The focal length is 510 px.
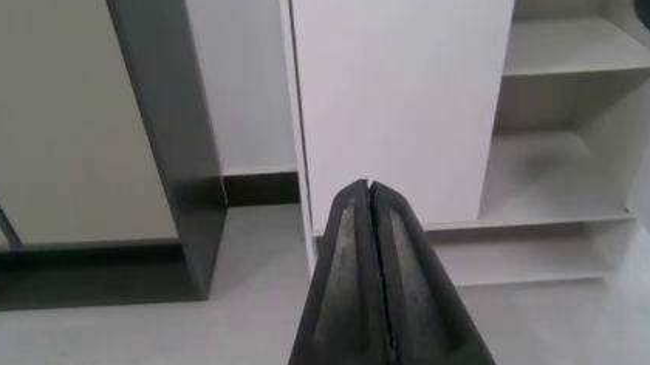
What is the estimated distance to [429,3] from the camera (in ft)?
2.111

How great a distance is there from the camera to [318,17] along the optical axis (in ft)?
2.132

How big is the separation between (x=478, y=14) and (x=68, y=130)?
576 millimetres

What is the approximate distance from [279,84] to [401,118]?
0.364 metres

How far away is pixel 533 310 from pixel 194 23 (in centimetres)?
80.9

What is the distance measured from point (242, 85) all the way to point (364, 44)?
1.357 feet

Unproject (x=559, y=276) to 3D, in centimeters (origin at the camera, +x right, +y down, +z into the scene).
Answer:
(43.2, 17.3, 91.7)

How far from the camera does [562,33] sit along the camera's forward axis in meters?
0.845

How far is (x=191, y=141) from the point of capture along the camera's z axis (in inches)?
35.88

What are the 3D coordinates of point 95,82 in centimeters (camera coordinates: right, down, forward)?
(-30.5, -13.1, 68.0)

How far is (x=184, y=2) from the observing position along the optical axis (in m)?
0.926

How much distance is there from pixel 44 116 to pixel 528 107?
84.3 cm

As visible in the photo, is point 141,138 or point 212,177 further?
point 212,177

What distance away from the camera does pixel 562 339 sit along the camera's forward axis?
0.837 metres

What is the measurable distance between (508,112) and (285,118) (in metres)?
0.447

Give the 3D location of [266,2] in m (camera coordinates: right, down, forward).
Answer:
(-0.105, -0.323, 0.935)

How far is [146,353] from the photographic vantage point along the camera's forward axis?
0.846 metres

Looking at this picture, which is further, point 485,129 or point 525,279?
point 525,279

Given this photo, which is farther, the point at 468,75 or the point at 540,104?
the point at 540,104

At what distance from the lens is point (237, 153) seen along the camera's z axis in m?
1.110

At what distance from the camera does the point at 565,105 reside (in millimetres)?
999
